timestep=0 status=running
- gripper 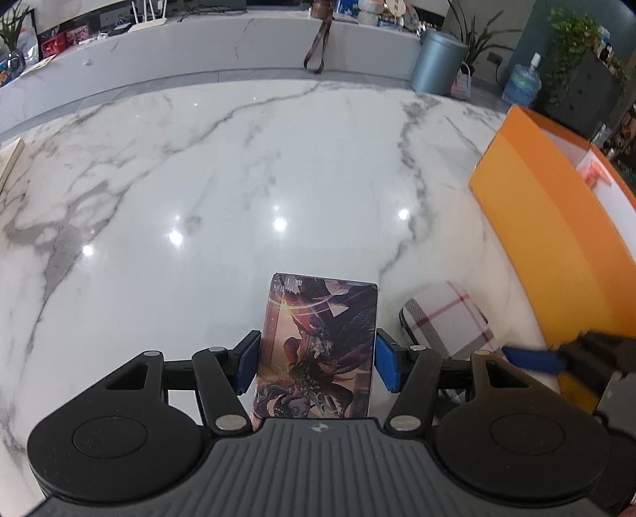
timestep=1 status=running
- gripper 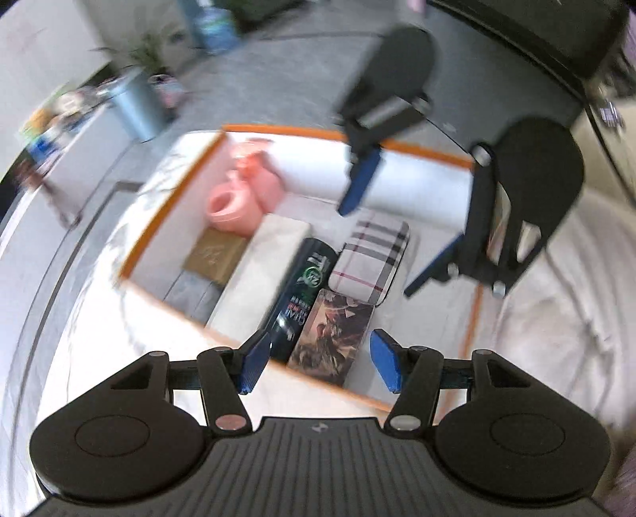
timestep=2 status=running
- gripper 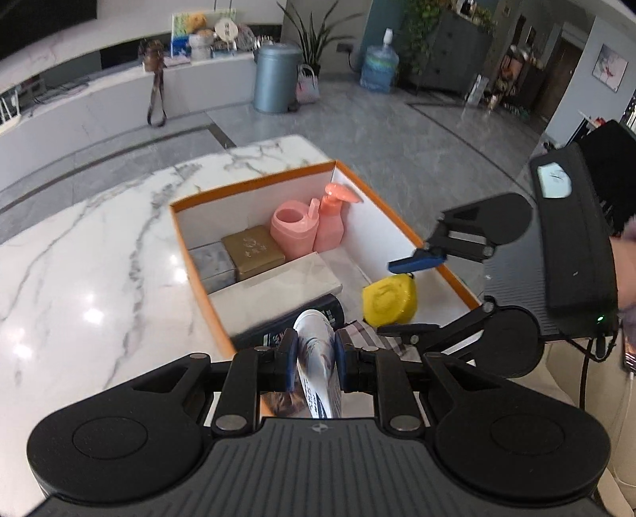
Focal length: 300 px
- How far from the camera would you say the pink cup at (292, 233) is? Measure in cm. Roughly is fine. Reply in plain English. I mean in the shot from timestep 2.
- The distance between the lens and the pink cup at (292, 233) is 32 cm.
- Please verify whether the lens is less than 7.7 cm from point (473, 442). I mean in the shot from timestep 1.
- Yes.
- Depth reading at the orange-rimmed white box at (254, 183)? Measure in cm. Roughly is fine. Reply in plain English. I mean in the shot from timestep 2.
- The scene depth at the orange-rimmed white box at (254, 183) is 30 cm.
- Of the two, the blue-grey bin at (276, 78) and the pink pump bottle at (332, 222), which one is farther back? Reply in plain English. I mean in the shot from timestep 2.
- Between the blue-grey bin at (276, 78) and the pink pump bottle at (332, 222), the one lying at greater depth is the blue-grey bin.
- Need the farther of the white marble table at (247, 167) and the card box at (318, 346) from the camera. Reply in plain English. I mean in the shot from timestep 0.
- Depth comparison of the white marble table at (247, 167) and the card box at (318, 346): the farther is the white marble table.
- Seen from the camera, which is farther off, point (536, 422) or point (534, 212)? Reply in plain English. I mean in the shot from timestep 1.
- Seen from the camera, of point (536, 422) and point (534, 212) the further one is point (534, 212).
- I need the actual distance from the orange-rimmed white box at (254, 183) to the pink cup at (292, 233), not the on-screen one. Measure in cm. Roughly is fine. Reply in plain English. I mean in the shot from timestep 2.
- In the real scene, the orange-rimmed white box at (254, 183) and the pink cup at (292, 233) are separated by 7 cm, point to point.
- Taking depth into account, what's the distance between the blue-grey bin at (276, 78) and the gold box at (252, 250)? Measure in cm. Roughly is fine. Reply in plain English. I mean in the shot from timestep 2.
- distance from the blue-grey bin at (276, 78) to the gold box at (252, 250) is roughly 138 cm
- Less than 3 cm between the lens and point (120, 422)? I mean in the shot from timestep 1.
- No.
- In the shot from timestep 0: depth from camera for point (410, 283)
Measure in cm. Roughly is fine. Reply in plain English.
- The scene depth at point (410, 283) is 22 cm.
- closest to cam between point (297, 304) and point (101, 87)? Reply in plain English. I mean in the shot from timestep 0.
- Between point (297, 304) and point (101, 87), the one that comes first in depth is point (297, 304).
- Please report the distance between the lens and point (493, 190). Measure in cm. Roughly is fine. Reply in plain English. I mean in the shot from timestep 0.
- The camera sees point (493, 190) at a depth of 27 cm.
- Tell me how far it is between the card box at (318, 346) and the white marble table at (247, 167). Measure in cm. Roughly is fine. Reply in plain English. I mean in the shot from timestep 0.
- From the card box at (318, 346) to the white marble table at (247, 167) it is 19 cm.
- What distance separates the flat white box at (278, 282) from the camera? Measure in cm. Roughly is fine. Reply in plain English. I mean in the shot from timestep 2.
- The flat white box at (278, 282) is at a depth of 32 cm.
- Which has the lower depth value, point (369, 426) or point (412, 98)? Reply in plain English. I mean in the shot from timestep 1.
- In the comparison between point (369, 426) and point (412, 98), the closer to the camera is point (369, 426).
